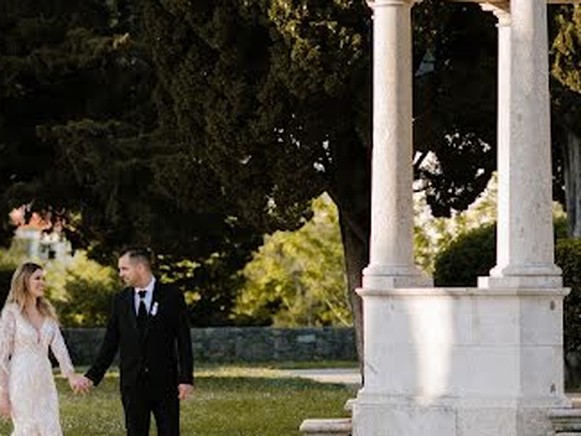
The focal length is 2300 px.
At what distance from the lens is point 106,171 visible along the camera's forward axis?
105 feet

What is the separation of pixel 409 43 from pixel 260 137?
9102 mm

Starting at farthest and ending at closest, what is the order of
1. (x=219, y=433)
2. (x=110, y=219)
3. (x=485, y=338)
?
(x=110, y=219), (x=219, y=433), (x=485, y=338)

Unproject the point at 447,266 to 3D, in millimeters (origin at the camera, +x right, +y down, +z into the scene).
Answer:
(2031, 626, 29724)

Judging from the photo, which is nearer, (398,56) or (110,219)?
(398,56)

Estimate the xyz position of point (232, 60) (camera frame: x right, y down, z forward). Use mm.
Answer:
(-679, -1836, 26691)

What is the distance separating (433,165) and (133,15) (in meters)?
6.26

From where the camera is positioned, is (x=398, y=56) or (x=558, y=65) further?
(x=558, y=65)

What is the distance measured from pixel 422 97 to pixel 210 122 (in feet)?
8.64

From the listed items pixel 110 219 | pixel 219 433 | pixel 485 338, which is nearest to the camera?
pixel 485 338

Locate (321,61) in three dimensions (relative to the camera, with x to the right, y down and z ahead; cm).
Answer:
(35, -175, 2574)

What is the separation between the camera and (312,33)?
2575 cm

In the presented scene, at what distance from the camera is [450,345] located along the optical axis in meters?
16.5

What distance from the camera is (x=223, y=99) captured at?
1052 inches

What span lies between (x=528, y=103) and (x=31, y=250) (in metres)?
50.2

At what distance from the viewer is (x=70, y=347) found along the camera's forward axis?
4044cm

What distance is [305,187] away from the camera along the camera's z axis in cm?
2680

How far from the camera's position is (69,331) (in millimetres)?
41023

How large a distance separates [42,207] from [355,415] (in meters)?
17.0

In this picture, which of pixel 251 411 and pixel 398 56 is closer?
pixel 398 56

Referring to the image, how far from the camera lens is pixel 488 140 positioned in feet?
94.0

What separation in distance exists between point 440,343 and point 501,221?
0.98m

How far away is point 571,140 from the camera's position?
27342 millimetres
